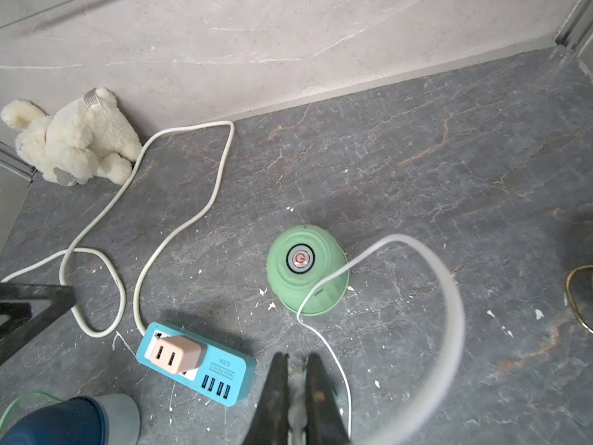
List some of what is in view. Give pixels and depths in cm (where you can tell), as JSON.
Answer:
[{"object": "white cable", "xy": [457, 320]}, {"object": "mint green grinder", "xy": [307, 269], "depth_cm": 24.5}]

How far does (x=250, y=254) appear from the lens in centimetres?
39.1

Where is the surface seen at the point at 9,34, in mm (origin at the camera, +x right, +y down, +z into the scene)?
(-449, -275, 398)

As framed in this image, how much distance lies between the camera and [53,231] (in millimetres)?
515

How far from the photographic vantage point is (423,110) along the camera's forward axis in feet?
1.38

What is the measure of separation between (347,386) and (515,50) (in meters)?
0.57

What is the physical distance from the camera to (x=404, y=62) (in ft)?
1.43

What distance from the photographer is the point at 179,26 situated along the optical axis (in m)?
0.39

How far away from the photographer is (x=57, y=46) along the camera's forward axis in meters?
0.41

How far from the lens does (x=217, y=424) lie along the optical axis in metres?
0.31

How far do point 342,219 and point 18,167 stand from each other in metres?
0.81

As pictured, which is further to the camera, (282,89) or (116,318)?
(282,89)

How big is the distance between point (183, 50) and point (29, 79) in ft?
0.98

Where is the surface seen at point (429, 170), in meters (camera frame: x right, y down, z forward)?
(0.203, -0.075, 0.376)

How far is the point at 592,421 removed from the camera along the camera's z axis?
0.23 metres

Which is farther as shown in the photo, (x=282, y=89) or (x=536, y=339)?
(x=282, y=89)

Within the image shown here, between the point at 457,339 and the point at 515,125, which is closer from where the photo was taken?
the point at 457,339

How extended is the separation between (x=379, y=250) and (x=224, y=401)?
262 mm
